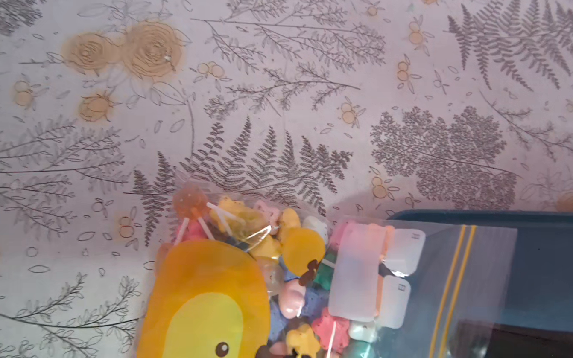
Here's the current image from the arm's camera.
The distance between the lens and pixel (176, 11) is 22.9 centimetres.
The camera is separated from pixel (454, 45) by 25.1 centimetres.
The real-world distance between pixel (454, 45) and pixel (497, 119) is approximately 7.0 centimetres.
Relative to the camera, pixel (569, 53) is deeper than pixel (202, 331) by 11.3 centimetres.
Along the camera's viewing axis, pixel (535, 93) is 25.1 centimetres out.
